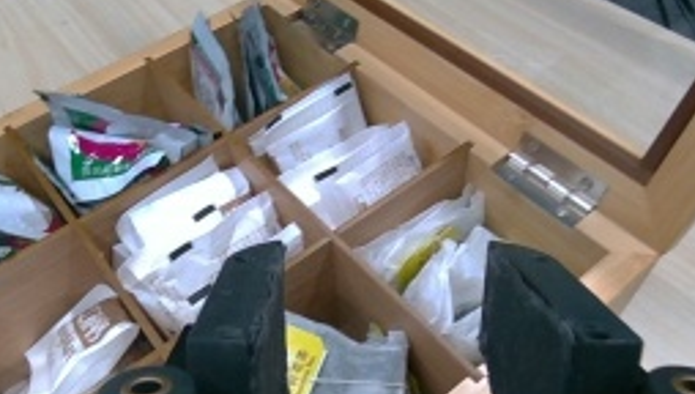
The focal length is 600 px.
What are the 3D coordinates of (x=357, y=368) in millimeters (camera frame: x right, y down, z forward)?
(3, 56, 192)

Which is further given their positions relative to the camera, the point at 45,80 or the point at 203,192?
the point at 45,80

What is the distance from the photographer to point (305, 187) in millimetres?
240

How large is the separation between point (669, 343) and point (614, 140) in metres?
0.108

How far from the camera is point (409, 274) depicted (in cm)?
22.1

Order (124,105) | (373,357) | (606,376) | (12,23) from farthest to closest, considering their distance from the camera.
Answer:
(12,23) > (124,105) > (373,357) > (606,376)

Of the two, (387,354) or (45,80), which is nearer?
(387,354)

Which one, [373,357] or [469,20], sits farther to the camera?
[469,20]

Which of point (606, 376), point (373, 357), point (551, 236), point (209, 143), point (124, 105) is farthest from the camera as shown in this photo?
point (124, 105)

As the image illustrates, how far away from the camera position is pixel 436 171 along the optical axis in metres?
0.232

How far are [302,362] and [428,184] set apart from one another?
0.085 meters

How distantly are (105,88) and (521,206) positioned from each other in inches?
7.54

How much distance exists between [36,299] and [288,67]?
16.6 centimetres

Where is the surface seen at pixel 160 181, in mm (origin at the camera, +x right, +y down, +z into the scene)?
(-75, -6, 236)

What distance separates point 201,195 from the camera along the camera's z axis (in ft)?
0.793

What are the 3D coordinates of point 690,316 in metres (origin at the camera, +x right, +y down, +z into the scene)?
(0.157, 0.055, 0.271)

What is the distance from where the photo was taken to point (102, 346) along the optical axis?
19.9 centimetres

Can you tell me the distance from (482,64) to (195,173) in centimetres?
12.4

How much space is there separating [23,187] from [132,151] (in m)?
0.056

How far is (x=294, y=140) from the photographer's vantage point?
10.32 inches

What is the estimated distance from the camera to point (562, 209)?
0.220 m

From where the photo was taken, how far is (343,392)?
0.191 meters

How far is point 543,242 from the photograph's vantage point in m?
0.229
